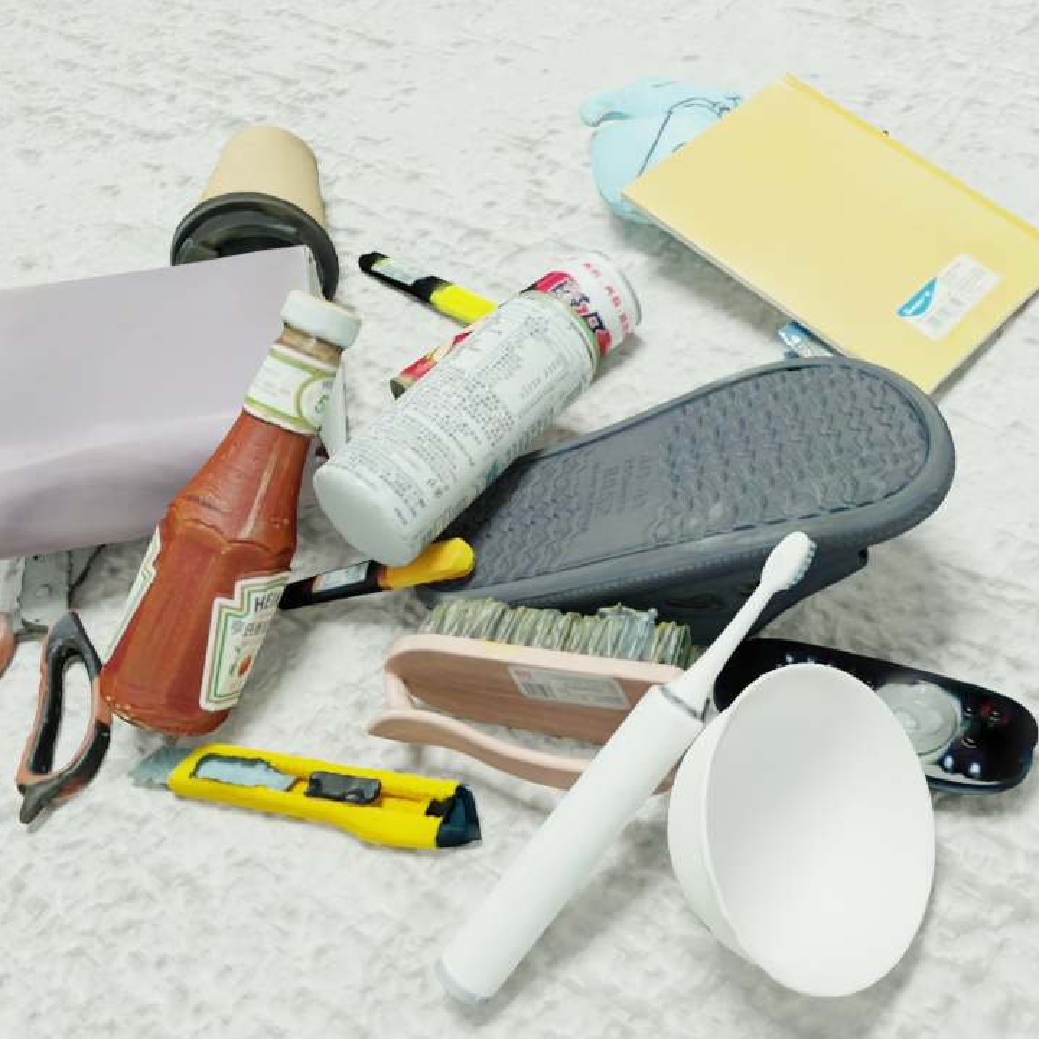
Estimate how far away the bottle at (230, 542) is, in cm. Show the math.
Edge pixels: (323, 300), (151, 731)
Actual span across the line of sight: about 21.0 cm
Span in pixels = sqrt((323 - 151)^2 + (731 - 300)^2) = 464 px
Focal length: about 1320 px
Depth = focal length * actual span / span in pixels = 1320 * 21.0 / 464 = 59.7 cm
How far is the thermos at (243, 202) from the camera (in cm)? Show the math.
Edge pixels: (241, 130), (332, 298)
Actual span across the line of sight: about 11.5 cm
Span in pixels = sqrt((332 - 241)^2 + (298 - 130)^2) = 191 px
Depth = focal length * actual span / span in pixels = 1320 * 11.5 / 191 = 79.5 cm
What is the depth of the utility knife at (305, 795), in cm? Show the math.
Edge pixels: (134, 766), (477, 822)
Actual span across the line of sight: about 15.4 cm
Span in pixels = sqrt((477 - 134)^2 + (822 - 766)^2) = 348 px
Depth = focal length * actual span / span in pixels = 1320 * 15.4 / 348 = 58.4 cm
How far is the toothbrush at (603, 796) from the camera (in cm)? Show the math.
Edge pixels: (809, 539), (453, 994)
Actual span across the line of sight: about 22.2 cm
Span in pixels = sqrt((809 - 453)^2 + (994 - 539)^2) = 578 px
Depth = focal length * actual span / span in pixels = 1320 * 22.2 / 578 = 50.7 cm
